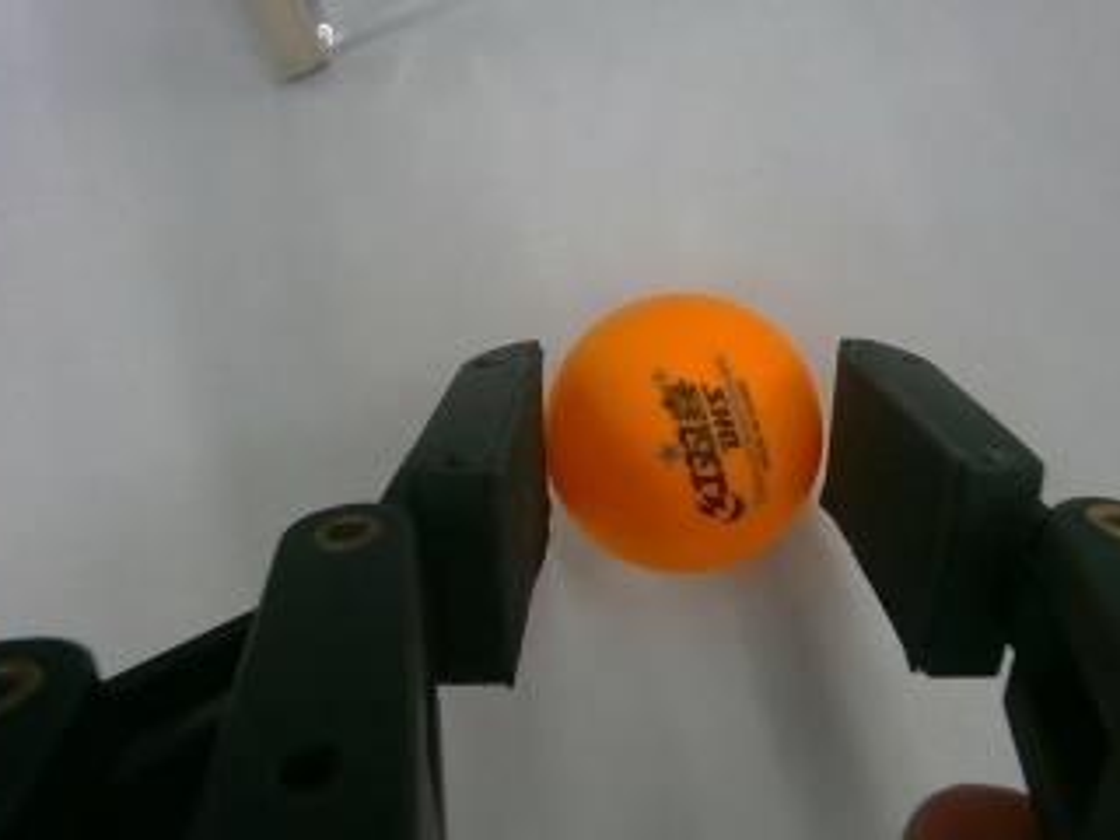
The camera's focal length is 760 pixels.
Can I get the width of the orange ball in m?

0.035 m.

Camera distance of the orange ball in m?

0.093 m.

